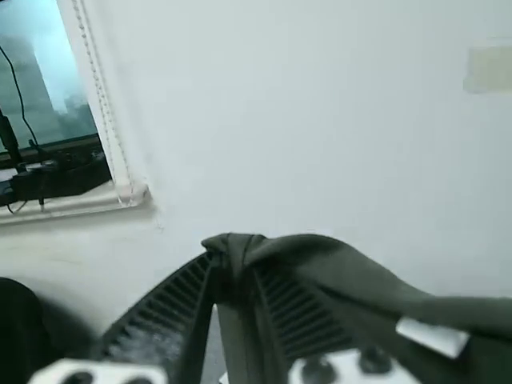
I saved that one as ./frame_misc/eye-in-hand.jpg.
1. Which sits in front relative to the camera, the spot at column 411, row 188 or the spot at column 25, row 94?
the spot at column 411, row 188
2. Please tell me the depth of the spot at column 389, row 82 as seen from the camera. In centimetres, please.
51.4 centimeters
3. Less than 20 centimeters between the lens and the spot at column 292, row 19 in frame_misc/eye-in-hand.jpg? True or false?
false
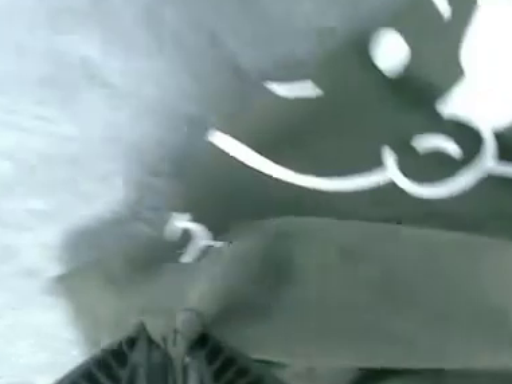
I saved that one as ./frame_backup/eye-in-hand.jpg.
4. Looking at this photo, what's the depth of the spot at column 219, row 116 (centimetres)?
20.0 centimeters
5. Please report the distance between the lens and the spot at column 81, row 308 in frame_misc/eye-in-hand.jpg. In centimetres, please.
76.1 centimeters
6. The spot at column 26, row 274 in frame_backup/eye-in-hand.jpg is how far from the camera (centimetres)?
21.0 centimeters
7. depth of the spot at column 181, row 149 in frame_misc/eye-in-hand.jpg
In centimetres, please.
60.3 centimeters
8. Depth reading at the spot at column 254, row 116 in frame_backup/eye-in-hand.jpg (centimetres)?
19.5 centimeters
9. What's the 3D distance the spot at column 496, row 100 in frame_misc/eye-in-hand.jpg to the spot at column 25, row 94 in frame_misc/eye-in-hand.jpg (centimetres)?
79.7 centimeters
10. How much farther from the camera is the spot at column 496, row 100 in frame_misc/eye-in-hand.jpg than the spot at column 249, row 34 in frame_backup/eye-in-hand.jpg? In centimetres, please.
30.3 centimeters
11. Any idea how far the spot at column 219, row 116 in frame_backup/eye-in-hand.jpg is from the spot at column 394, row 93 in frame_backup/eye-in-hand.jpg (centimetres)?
5.5 centimeters
